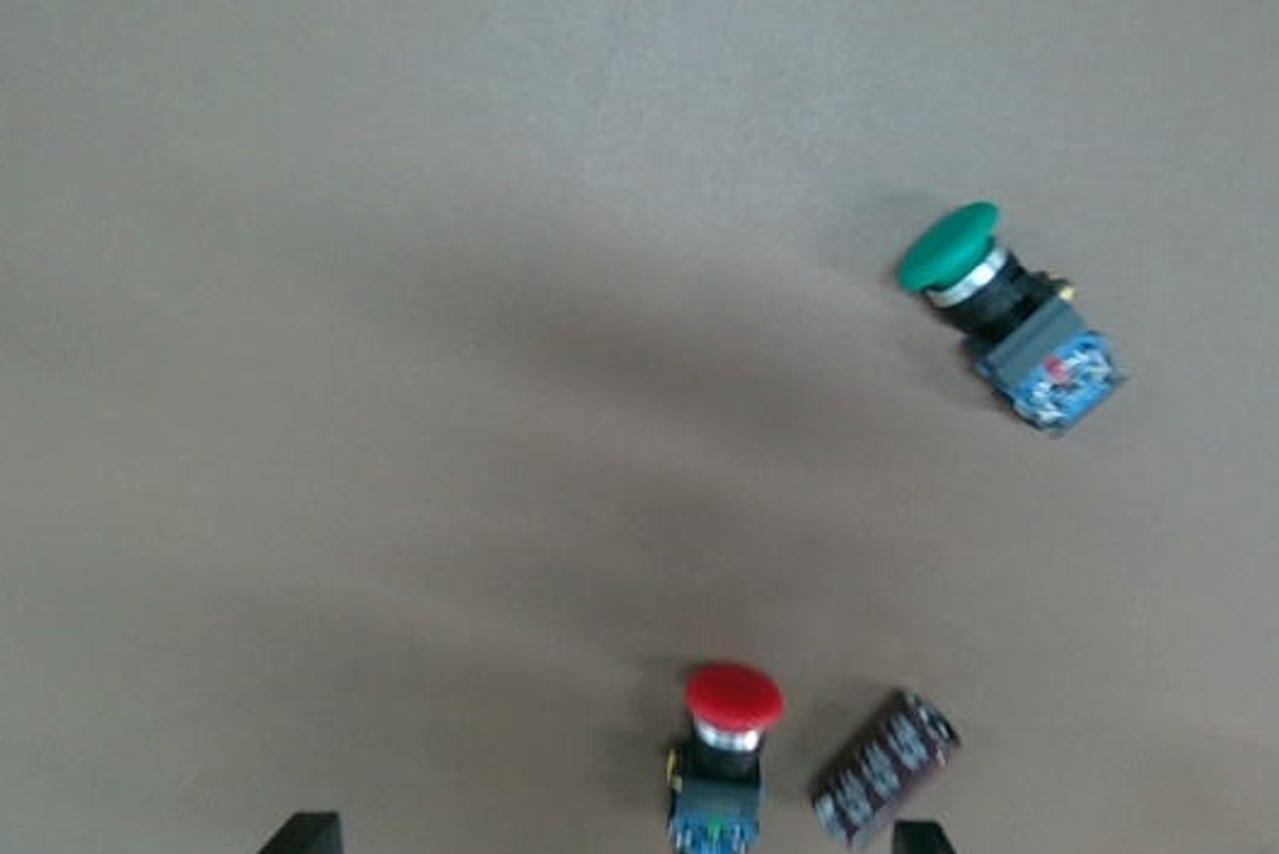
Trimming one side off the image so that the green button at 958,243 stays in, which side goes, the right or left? Left.
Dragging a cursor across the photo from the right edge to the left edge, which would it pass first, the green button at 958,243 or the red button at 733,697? The green button.
